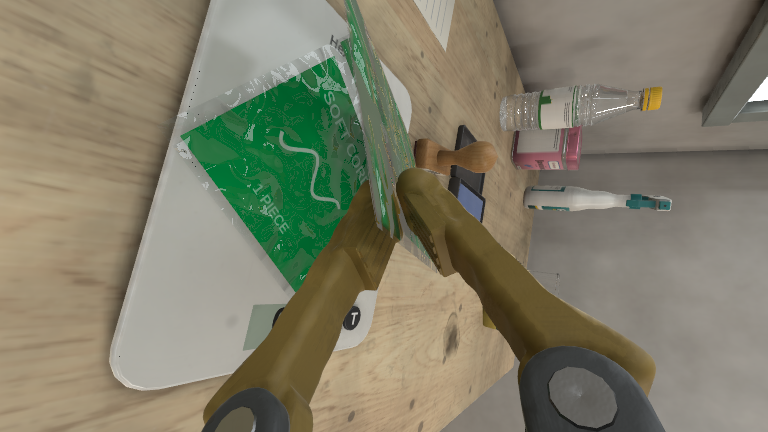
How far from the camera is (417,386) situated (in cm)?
37.1

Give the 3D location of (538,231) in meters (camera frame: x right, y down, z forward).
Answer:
(0.488, 0.049, 0.964)

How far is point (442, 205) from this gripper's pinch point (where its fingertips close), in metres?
0.034

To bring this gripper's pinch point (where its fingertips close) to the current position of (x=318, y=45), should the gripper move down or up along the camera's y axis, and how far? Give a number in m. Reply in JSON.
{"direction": "up", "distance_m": 0.096}

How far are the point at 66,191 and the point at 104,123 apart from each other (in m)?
0.030

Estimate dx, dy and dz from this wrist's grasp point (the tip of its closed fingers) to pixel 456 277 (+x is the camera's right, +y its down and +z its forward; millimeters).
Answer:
(98, 96, 308)

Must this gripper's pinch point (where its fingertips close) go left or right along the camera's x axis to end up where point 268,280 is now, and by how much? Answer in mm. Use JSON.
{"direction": "left", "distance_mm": 71}

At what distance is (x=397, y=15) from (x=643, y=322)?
94.4 cm

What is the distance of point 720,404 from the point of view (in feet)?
2.243

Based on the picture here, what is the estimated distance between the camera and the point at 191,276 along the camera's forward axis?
0.451 ft

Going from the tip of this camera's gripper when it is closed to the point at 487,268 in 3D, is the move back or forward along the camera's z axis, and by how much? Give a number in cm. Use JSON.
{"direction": "back", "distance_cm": 5.8}

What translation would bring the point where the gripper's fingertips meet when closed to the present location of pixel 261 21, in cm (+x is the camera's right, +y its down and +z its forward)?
(-6.9, -9.1, 1.8)

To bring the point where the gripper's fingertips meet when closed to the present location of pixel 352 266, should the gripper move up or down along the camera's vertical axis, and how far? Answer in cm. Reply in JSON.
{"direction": "down", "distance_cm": 2.4}

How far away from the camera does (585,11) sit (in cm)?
46.2

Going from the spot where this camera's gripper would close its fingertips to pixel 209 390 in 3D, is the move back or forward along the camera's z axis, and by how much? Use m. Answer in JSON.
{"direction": "forward", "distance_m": 0.031}

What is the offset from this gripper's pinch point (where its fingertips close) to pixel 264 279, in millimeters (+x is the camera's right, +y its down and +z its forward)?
(-73, 42, 32)

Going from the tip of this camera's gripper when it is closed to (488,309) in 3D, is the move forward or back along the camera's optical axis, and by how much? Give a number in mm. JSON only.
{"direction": "back", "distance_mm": 54}

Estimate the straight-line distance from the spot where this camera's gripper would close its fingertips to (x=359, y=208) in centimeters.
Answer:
2.4

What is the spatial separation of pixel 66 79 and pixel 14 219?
54 mm

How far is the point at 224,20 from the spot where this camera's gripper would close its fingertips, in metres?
0.115
